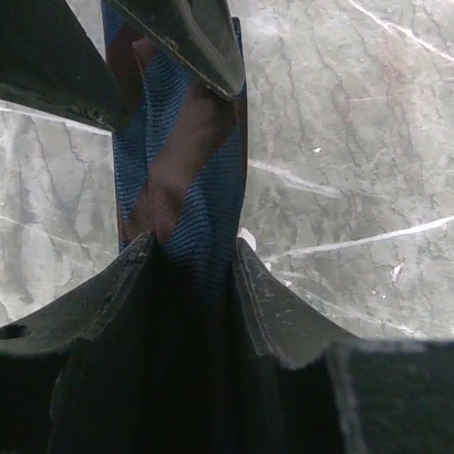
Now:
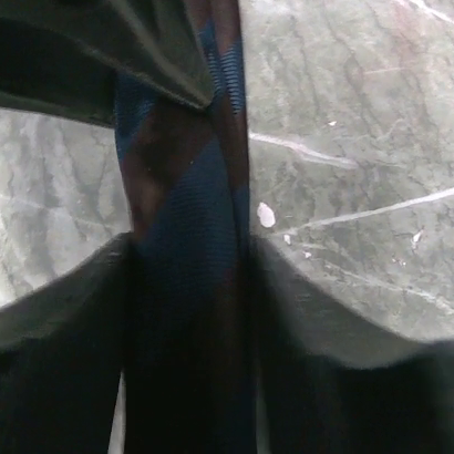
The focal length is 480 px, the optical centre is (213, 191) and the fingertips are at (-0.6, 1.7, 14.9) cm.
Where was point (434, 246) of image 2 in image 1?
[414, 279]
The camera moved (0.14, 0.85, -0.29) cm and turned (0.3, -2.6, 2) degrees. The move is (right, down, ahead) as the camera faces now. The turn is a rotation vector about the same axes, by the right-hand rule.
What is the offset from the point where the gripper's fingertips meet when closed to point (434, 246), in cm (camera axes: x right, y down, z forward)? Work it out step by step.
Match in image 1: (414, 279)
Lens distortion: small
With the camera's turn undone = (414, 279) rotated by (-0.3, 2.6, -2) degrees = (443, 276)
Parallax in y = 276 - 246 = 30 px
Pixels from centre = 276 - 191 = 85 px
Depth = (focal length * move down - pixels from centre * move ahead) / parallax = (480 * 0.85 - 85 * (-0.29)) / 30 = (408 - (-24.65)) / 30 = 432.65 / 30 = 14.4 cm
Right of the camera = (x - centre x) * depth / focal length = (434 - 213) * 14.4 / 480 = 6.6 cm
Down from the camera = (y - centre y) * depth / focal length = (246 - 191) * 14.4 / 480 = 1.6 cm
From the fingertips = (right, down, depth) - fingertips = (6.6, 1.6, 14.4) - (-0.6, 1.7, 14.9) = (7.2, -0.1, -0.5) cm
Is that point where the fingertips would close? no
